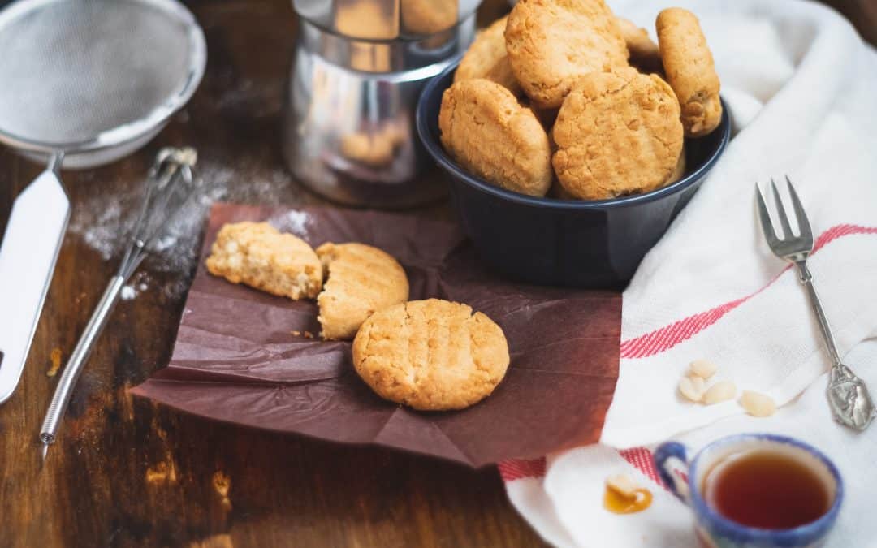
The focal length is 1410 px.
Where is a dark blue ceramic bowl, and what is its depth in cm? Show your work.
Pixel: (563, 221)
Edges: (451, 197), (667, 226)
Size in the image = sqrt((667 - 451)^2 + (226 - 197)^2) = 218 px
True size ≈ 9.5 cm
Depth = focal length * true size / size in the image = 1410 * 9.5 / 218 = 61.4 cm
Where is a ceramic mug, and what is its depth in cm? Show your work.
Pixel: (727, 528)
Edges: (658, 471), (839, 510)
Size in the image = sqrt((839 - 658)^2 + (510 - 471)^2) = 185 px
True size ≈ 6.6 cm
Depth = focal length * true size / size in the image = 1410 * 6.6 / 185 = 50.3 cm
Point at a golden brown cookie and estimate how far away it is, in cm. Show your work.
Pixel: (430, 355)
Edges: (353, 350), (507, 359)
Size in the image = sqrt((507 - 353)^2 + (359 - 350)^2) = 154 px
True size ≈ 6.3 cm
Depth = focal length * true size / size in the image = 1410 * 6.3 / 154 = 57.7 cm
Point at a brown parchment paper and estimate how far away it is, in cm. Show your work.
Pixel: (326, 382)
Edges: (178, 333), (616, 368)
Size in the image = sqrt((616 - 178)^2 + (368 - 333)^2) = 439 px
True size ≈ 18.5 cm
Depth = focal length * true size / size in the image = 1410 * 18.5 / 439 = 59.4 cm
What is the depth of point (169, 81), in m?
0.73
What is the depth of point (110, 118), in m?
0.74
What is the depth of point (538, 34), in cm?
59.0
